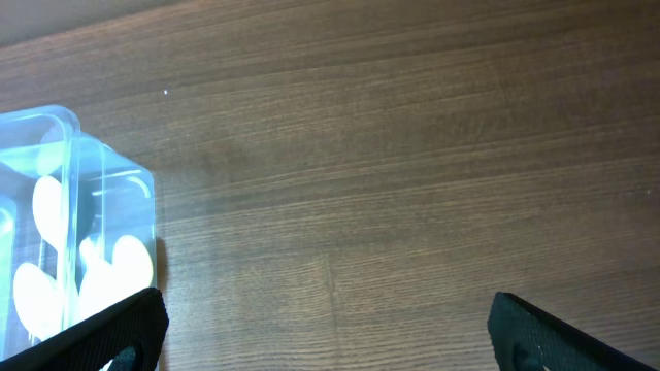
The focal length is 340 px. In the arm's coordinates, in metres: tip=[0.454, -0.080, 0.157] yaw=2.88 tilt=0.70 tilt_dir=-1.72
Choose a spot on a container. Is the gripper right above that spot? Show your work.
Container: pixel (69, 178)
Going straight down, the gripper lands at: (348, 287)
Error right in the picture ≈ -0.164 m
Error up in the picture ≈ 0.064 m
Picture right, in the arm's axes = (cos(yaw), sin(yaw)) = (cos(2.88), sin(2.88)) = (-0.966, 0.259)
Picture up, in the arm's axes = (-sin(yaw), cos(yaw)) = (-0.259, -0.966)
Move = error right × picture right + error up × picture up = -0.164 × (-0.966, 0.259) + 0.064 × (-0.259, -0.966) = (0.142, -0.104) m
Goal = tip + move = (0.454, -0.080) + (0.142, -0.104) = (0.596, -0.184) m
Distance to move = √(0.142² + (-0.104)²) = 0.176 m
Lined up (within 0.02 m)? 0.176 ≥ 0.02, so no
